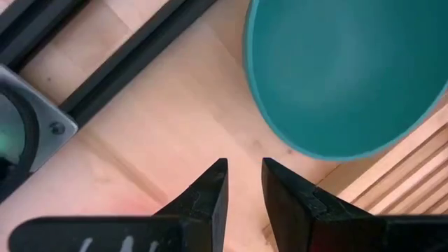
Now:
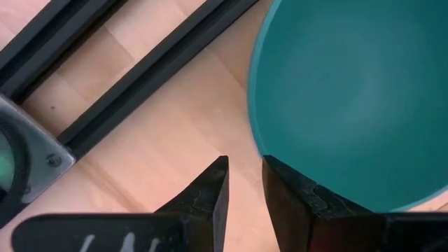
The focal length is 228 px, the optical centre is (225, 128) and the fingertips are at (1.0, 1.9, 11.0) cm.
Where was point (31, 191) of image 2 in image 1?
[36, 159]
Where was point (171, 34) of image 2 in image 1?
[166, 5]
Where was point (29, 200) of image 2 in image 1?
[34, 168]
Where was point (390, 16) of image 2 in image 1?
out of view
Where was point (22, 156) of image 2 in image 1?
[32, 124]
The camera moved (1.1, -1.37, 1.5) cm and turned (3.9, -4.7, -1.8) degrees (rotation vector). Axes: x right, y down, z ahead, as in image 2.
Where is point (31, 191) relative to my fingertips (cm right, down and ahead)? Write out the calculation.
Same point in image 1: (36, 159)
Lens distortion: small
With the camera's turn undone = (36, 159) rotated by (-3.9, 4.7, 1.8) degrees = (63, 167)
Shift in x = 63 − 31 = 32 px
Pixels from centre = 63 − 225 = -162 px
Depth = (focal length × move right − pixels from centre × move ahead) / shift = (228 × 1.1 − (-162) × 1.5) / 32 = (250.8 − (-243)) / 32 = 493.8 / 32 = 15.4 cm
Right of the camera ≈ -13.4 cm
Down from the camera ≈ 4.3 cm
Offset = (right, down, depth) − fingertips = (-13.4, 4.3, 15.4) − (1.0, 1.9, 11.0) = (-14.4, 2.4, 4.4) cm
Would the fingertips close on that exact spot? no
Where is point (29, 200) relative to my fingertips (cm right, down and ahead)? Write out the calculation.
Same point in image 1: (34, 168)
Lens distortion: small
With the camera's turn undone = (34, 168) rotated by (-3.9, 4.7, 1.8) degrees = (60, 176)
Shift in x = 60 − 29 = 31 px
Pixels from centre = 60 − 225 = -165 px
Depth = (focal length × move right − pixels from centre × move ahead) / shift = (228 × 1.1 − (-165) × 1.5) / 31 = (250.8 − (-247.5)) / 31 = 498.3 / 31 = 16.1 cm
Right of the camera ≈ -14.1 cm
Down from the camera ≈ 5.2 cm
Offset = (right, down, depth) − fingertips = (-14.1, 5.2, 16.1) − (1.0, 1.9, 11.0) = (-15.1, 3.3, 5.1) cm
Would the fingertips close on that exact spot? no
